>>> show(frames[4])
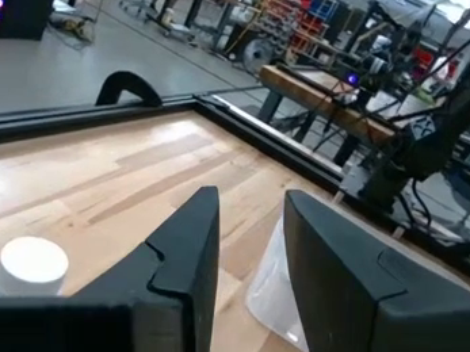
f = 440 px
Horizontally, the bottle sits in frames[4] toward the left.
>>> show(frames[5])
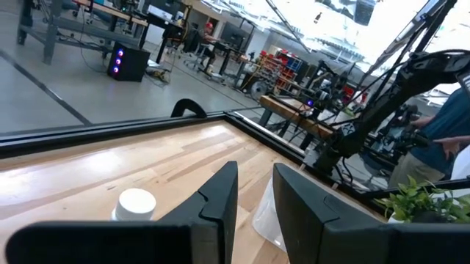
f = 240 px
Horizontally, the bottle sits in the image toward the left.
